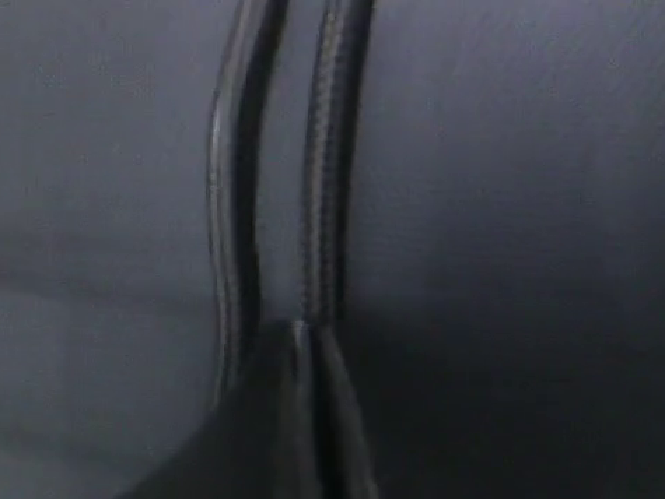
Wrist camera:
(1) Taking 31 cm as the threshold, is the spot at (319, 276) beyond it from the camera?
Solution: No.
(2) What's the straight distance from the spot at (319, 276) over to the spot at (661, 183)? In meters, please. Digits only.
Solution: 0.06
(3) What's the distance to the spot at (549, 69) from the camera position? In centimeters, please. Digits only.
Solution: 11
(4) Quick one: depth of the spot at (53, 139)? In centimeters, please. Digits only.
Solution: 14
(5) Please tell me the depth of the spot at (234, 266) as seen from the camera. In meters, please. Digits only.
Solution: 0.13
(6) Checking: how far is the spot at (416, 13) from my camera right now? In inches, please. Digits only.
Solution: 5
